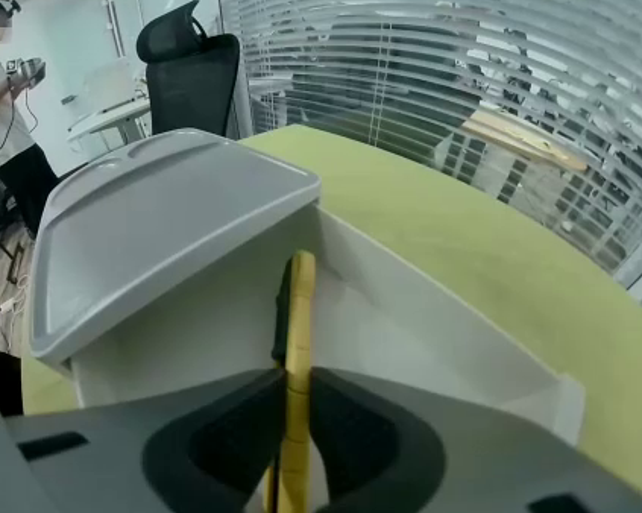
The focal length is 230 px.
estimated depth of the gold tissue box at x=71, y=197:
No gold tissue box in this image.
closer one (pixel x=296, y=392, the open white box at x=434, y=327):
Pixel x=296, y=392.
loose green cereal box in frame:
False.
